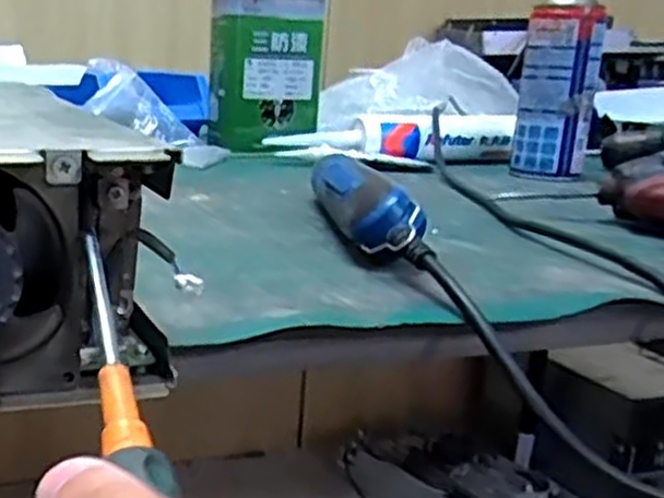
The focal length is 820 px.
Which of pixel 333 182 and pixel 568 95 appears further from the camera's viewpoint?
pixel 568 95

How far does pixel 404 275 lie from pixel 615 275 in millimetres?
114

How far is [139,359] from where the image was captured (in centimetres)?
28.7

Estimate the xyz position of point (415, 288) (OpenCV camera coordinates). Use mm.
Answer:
(41, 21, 430)

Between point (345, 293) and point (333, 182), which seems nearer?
point (345, 293)

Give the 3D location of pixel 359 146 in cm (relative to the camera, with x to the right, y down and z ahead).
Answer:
(2.5, -10.2, 84.8)

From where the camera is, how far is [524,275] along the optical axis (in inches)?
18.38

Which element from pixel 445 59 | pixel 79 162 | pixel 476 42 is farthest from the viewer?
pixel 476 42

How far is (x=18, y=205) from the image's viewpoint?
0.811 ft

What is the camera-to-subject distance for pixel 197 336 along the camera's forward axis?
33.2 centimetres

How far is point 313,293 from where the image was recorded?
0.398m

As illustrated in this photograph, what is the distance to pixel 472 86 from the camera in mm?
1020

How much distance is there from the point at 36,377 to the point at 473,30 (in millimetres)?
1421

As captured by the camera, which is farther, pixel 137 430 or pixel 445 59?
pixel 445 59

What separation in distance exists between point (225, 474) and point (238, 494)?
0.143 ft

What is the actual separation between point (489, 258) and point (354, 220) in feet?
0.280

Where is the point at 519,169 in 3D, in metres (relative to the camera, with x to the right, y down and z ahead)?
(0.175, -0.075, 0.837)

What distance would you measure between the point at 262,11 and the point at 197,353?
0.567 metres

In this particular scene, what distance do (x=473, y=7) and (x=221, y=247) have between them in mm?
1718

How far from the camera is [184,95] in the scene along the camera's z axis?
1006mm

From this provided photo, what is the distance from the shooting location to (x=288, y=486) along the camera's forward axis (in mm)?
1559

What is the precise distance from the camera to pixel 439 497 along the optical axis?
1501mm

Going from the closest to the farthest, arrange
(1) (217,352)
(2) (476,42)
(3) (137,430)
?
(3) (137,430), (1) (217,352), (2) (476,42)
